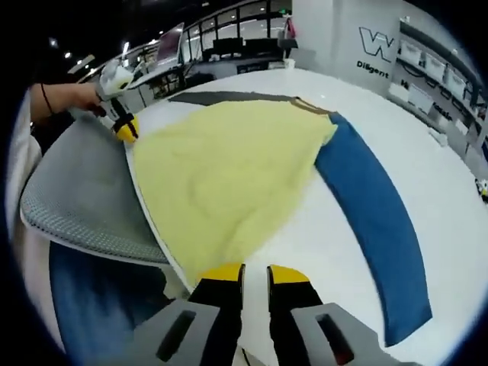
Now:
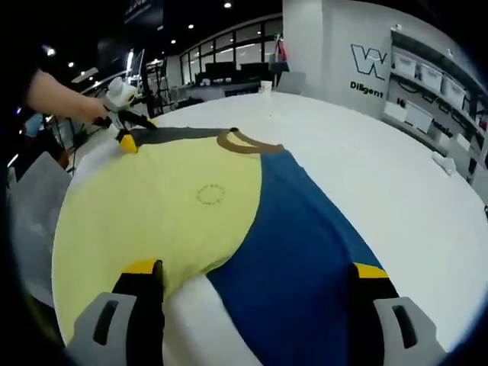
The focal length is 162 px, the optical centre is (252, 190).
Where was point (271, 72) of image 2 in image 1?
[280, 48]
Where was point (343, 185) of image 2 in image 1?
[375, 136]
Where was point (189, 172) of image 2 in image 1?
[292, 120]
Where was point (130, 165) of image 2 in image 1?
[223, 115]
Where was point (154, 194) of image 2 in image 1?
[276, 130]
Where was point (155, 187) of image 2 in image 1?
[271, 126]
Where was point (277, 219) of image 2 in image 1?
[355, 145]
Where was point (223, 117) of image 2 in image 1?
[275, 87]
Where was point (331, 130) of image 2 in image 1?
[357, 105]
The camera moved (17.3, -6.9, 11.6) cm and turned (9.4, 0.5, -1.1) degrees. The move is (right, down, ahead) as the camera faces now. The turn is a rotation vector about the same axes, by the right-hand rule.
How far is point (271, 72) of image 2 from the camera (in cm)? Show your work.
Same point in image 1: (280, 48)
Lens distortion: too large to triangulate
Estimated depth ≈ 209.6 cm
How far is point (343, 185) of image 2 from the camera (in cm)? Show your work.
Same point in image 1: (375, 136)
Lens distortion: too large to triangulate
Estimated depth ≈ 19.5 cm
